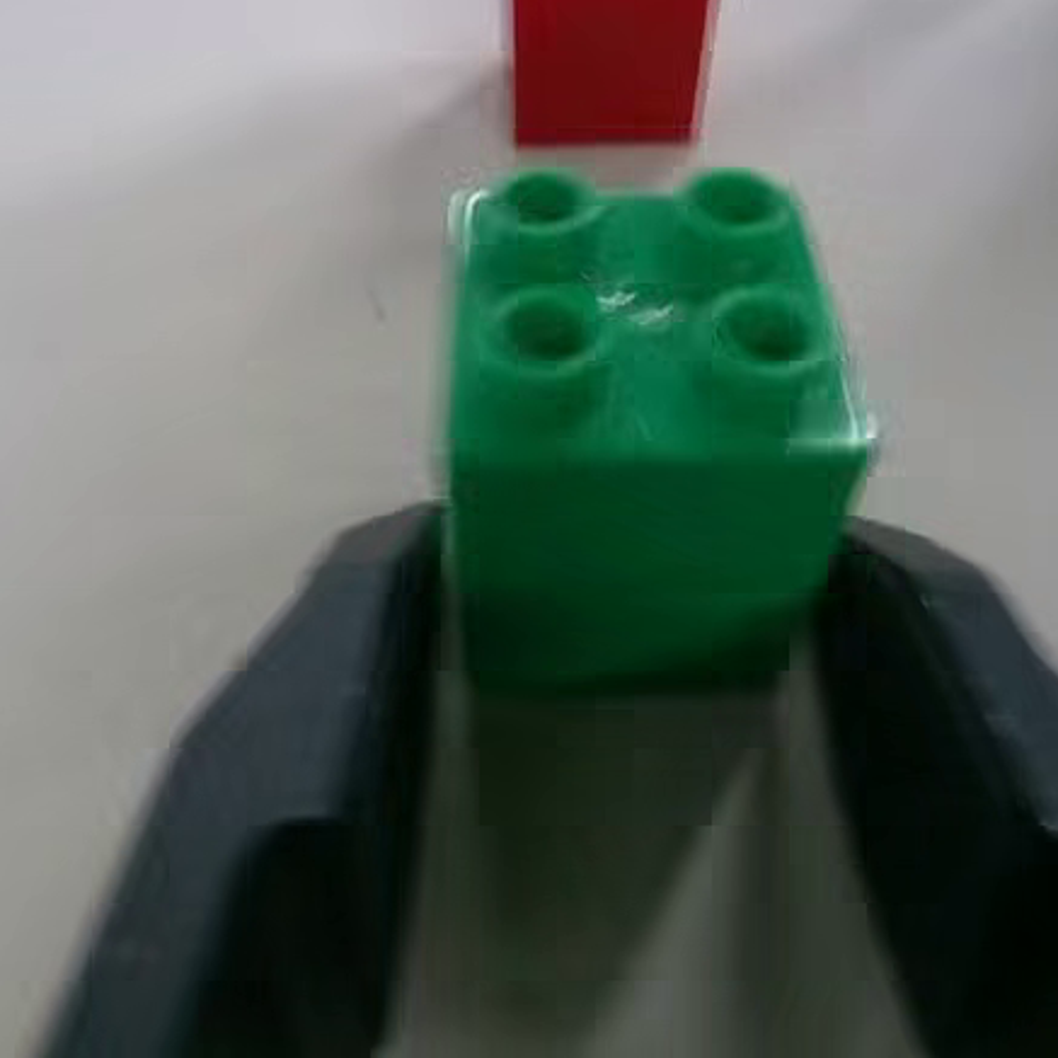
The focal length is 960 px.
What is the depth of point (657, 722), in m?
0.092
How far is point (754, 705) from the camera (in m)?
0.093
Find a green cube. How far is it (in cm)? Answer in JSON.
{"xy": [662, 429], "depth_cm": 7.4}
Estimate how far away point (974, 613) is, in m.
0.075
